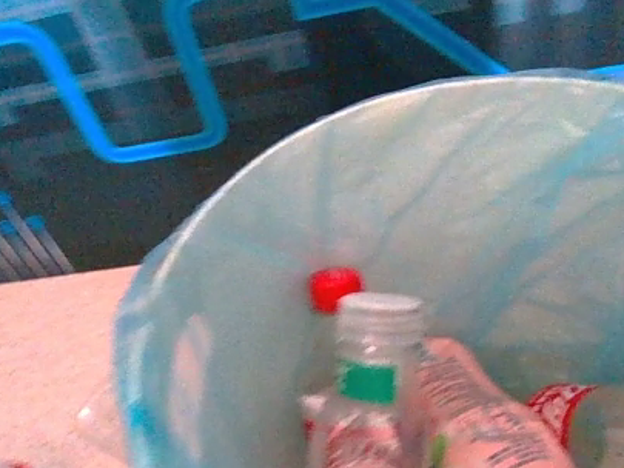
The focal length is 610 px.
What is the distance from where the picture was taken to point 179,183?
23.87 inches

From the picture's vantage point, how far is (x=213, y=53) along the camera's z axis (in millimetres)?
508

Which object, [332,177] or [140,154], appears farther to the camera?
[140,154]

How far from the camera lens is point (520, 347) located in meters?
0.404

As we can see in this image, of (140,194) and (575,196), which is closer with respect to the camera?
(575,196)

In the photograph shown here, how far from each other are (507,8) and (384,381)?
0.337 metres

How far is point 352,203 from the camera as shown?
328mm

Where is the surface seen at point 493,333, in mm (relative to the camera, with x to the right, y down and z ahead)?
(122, 67, 404)

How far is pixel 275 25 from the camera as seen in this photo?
490mm

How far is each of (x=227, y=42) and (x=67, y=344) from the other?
1.179ft

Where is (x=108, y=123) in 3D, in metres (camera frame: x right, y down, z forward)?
(-0.187, -0.101, 0.556)

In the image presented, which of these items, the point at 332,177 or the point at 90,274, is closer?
the point at 332,177

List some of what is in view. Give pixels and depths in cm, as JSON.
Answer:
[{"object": "bin", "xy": [261, 287], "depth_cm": 30.7}]

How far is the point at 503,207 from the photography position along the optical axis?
1.095ft

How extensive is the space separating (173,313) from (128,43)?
324 mm

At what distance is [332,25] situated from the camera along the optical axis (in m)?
0.490

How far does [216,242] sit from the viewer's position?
0.276 metres

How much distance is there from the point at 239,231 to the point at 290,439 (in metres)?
0.136
